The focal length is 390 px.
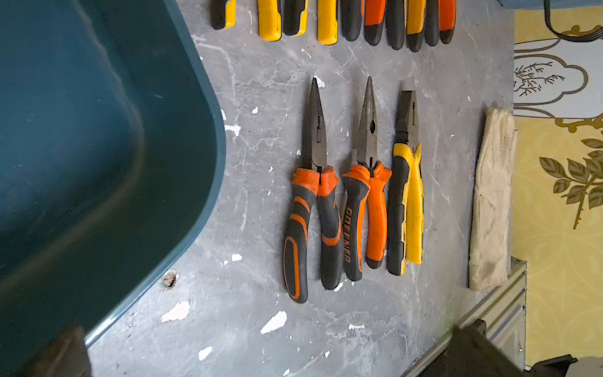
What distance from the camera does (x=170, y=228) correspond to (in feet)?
0.582

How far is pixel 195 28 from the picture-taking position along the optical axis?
0.753 feet

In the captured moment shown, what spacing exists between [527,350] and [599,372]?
0.421 metres

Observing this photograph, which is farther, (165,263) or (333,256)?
(333,256)

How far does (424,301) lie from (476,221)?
0.149 meters

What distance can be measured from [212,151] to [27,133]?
0.089m

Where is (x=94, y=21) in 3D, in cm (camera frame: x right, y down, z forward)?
(-10.6, -7.9, 17.9)

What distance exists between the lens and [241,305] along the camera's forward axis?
0.289 metres

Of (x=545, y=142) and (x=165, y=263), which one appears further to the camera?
(x=545, y=142)

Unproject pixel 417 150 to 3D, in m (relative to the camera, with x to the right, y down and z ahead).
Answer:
(0.119, -0.040, 0.421)

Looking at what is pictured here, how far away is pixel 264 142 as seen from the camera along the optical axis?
285 millimetres

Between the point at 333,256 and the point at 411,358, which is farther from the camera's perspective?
the point at 411,358

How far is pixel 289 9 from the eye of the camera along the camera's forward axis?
0.274m

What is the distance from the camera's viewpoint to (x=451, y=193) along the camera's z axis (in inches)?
20.88

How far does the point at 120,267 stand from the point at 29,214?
0.056 metres

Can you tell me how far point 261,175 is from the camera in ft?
0.939

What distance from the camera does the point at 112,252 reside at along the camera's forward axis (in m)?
0.178

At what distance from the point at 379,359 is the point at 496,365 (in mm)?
379

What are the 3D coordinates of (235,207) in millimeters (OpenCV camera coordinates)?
(-47, 11, 274)

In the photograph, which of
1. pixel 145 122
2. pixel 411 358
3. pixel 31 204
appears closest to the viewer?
pixel 31 204

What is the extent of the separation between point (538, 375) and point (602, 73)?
0.455m

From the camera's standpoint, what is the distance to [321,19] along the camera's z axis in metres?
0.303

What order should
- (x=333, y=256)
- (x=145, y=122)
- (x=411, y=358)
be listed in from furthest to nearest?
(x=411, y=358), (x=333, y=256), (x=145, y=122)
